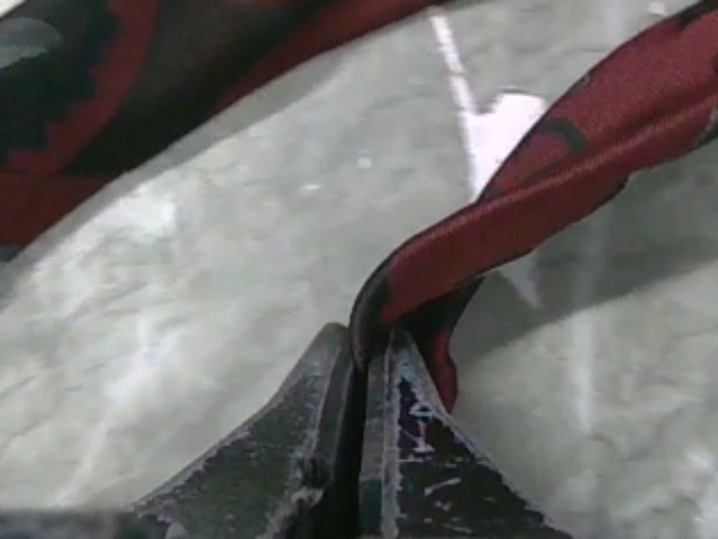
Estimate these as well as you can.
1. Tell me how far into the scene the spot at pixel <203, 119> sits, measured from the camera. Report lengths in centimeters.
roughly 16.1 centimeters
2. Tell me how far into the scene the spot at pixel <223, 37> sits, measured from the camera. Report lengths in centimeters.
roughly 15.7 centimeters
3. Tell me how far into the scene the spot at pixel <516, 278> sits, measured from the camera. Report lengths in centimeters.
roughly 15.4 centimeters
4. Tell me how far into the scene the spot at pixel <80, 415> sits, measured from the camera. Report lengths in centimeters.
roughly 16.1 centimeters
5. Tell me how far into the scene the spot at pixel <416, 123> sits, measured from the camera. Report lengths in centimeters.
roughly 15.7 centimeters
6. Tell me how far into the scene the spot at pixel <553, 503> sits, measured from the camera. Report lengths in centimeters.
roughly 15.1 centimeters
